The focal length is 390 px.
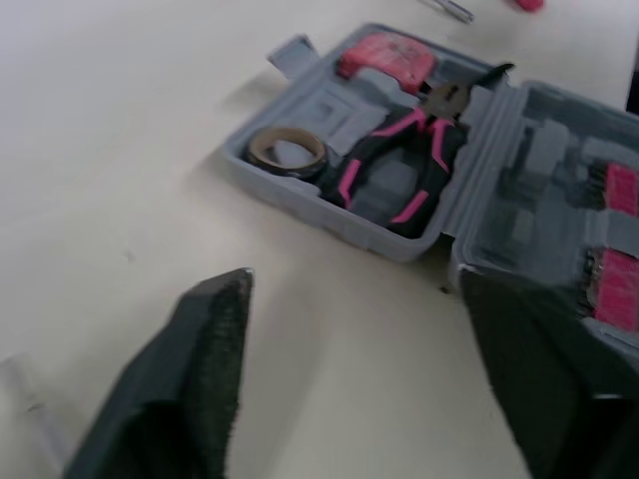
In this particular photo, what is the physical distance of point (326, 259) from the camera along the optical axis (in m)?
0.181

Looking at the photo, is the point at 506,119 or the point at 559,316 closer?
the point at 559,316

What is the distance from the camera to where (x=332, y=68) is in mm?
265

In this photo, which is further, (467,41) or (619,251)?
(467,41)

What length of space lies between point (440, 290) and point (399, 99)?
138 mm

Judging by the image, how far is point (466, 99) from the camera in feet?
0.821

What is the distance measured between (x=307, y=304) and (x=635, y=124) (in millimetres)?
249

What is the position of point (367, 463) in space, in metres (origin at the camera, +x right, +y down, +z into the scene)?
(0.017, 0.076, 0.133)

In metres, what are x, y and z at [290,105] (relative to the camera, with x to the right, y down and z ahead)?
(-0.017, -0.082, 0.233)

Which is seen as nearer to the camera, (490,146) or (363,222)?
(363,222)

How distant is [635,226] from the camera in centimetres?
19.2

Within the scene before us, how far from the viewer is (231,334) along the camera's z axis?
84mm

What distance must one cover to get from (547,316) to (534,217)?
0.155 meters

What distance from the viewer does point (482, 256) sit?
0.185 m

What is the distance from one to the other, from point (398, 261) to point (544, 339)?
11.6cm

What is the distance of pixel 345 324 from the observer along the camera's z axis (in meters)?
0.162

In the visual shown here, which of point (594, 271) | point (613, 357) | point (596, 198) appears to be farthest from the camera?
point (596, 198)

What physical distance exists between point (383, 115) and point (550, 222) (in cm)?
11.1

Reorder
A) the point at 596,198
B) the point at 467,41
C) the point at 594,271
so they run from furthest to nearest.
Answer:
the point at 467,41 → the point at 596,198 → the point at 594,271

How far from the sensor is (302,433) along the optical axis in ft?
0.451

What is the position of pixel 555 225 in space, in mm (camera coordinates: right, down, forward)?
(122, -9, 200)

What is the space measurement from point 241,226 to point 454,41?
10.90 inches

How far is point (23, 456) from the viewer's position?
0.394ft
